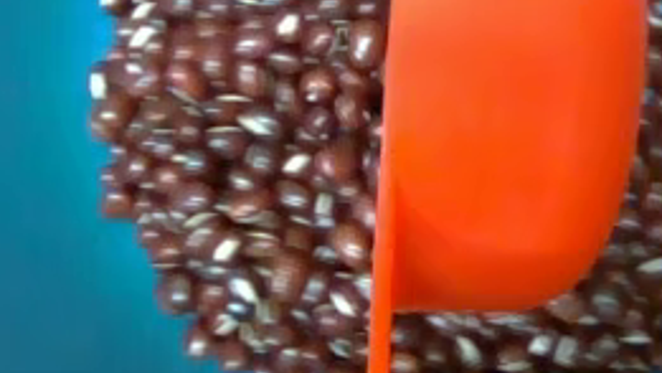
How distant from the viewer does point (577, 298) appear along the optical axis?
13.6 cm

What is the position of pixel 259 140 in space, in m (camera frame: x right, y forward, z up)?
(-0.012, 0.149, 0.008)

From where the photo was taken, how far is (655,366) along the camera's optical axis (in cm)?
13.7

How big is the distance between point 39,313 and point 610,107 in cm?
9.5

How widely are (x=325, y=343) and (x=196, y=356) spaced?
0.075 ft

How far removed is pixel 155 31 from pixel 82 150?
0.025 m

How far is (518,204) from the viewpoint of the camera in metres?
0.088

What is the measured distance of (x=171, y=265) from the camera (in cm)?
15.2

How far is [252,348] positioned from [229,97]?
0.149 ft

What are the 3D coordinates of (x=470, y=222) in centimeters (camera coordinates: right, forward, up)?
(1.5, 8.9, -0.4)

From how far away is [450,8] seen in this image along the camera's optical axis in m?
0.084

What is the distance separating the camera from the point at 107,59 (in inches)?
6.24

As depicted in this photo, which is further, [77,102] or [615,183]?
[77,102]

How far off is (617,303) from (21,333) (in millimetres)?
97

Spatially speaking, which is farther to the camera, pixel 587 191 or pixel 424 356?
pixel 424 356

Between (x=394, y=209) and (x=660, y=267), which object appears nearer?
(x=394, y=209)

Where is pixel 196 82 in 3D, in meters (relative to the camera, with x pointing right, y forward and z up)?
(-0.023, 0.149, 0.018)

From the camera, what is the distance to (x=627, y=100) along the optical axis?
3.48 inches

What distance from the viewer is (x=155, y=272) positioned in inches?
6.01

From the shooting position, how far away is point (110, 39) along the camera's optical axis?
16.1cm
